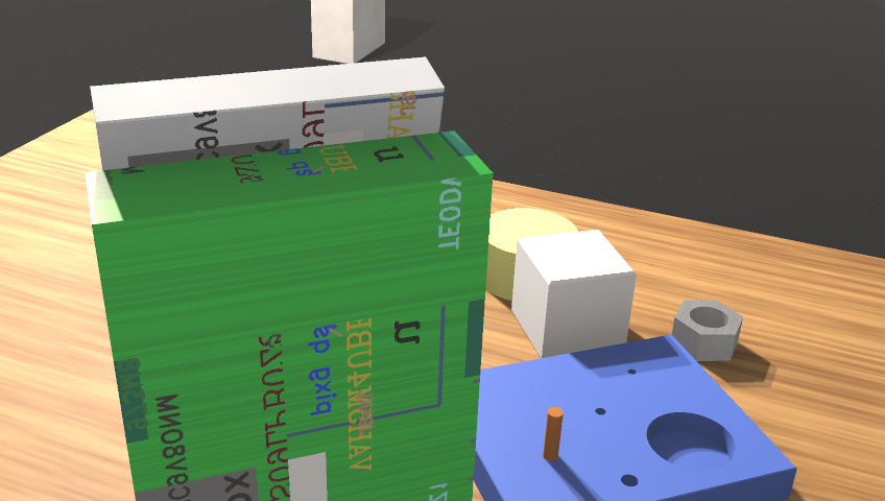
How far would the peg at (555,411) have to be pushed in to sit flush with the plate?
2.4 cm
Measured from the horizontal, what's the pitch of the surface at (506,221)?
0 deg
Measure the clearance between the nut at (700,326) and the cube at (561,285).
2.5 cm
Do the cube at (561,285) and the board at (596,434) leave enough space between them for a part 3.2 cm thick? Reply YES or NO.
NO
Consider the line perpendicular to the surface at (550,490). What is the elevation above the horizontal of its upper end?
90 deg
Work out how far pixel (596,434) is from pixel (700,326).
11.1 cm
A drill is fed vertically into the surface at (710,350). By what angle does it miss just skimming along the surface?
0 deg
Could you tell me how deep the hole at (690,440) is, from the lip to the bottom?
1.1 cm
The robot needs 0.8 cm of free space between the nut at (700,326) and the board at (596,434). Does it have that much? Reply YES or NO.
YES
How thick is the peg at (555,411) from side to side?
0.7 cm
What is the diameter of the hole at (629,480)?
0.7 cm
